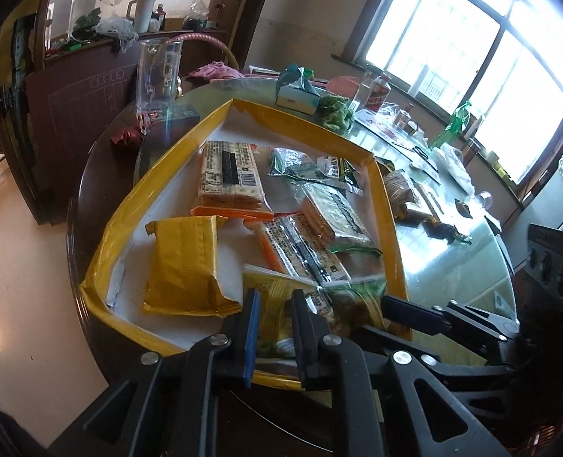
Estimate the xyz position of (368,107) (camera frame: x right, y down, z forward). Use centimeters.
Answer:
(34.8, -48.1, 78.5)

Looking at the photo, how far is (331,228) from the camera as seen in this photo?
0.189 metres

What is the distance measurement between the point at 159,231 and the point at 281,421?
174 millimetres

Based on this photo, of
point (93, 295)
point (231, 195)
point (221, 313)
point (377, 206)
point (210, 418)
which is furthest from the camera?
point (377, 206)

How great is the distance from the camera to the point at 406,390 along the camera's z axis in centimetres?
5.0

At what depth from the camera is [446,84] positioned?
1156 mm

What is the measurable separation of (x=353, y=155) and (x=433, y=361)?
30.7 centimetres

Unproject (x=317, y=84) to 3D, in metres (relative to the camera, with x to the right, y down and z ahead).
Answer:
(0.126, -0.499, 0.681)

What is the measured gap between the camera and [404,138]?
0.653 m

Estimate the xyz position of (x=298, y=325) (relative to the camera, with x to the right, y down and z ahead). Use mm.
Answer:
(7, 40, 90)

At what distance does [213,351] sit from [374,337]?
0.283ft

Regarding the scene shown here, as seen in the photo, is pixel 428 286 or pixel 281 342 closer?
pixel 281 342

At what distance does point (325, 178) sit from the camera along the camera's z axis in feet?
0.818

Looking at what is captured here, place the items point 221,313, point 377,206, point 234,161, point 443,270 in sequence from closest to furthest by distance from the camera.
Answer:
point 221,313
point 234,161
point 377,206
point 443,270

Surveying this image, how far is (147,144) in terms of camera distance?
0.820 feet

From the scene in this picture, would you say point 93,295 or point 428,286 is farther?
point 428,286

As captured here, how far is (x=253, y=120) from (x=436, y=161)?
2.278 feet

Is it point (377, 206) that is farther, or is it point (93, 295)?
point (377, 206)

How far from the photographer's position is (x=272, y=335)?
4.66 inches

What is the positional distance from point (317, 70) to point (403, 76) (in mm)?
673

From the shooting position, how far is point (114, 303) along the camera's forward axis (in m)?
0.121

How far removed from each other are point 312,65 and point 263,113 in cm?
160.8

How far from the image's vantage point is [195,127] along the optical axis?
0.696ft
